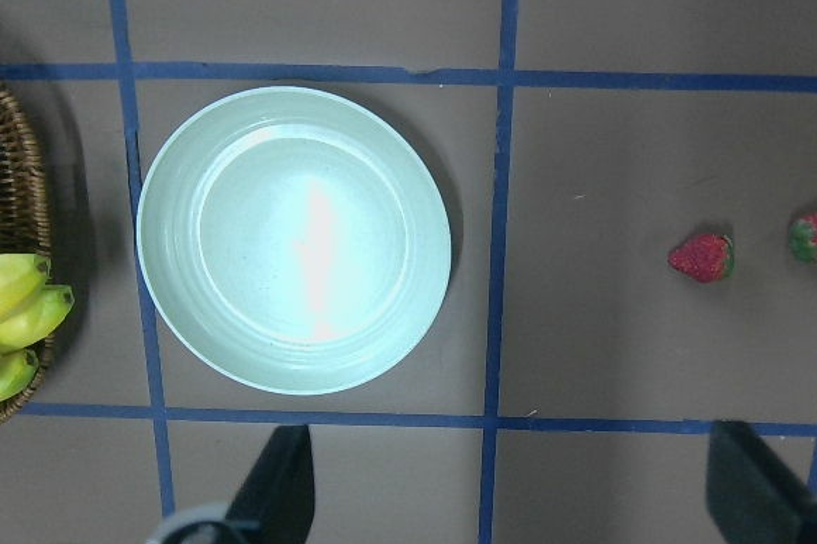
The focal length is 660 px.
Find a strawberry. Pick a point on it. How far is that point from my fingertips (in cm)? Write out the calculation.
Where the fingertips would meet: pixel (509, 437), depth ~ 15.9 cm
Strawberry: pixel (706, 258), depth ~ 40.9 cm
Ahead = object depth - fingertip depth = 40.9 - 15.9 = 25.0 cm
Right of the fingertips ~ 14.0 cm
Down from the fingertips ~ -5.0 cm
Straight-line distance = sqrt(ahead**2 + right**2 + down**2) = sqrt(25.0**2 + 14.0**2 + (-5.0)**2) = 29.1 cm
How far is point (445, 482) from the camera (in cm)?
48.2
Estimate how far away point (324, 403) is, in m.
0.47
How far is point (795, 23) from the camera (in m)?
0.40
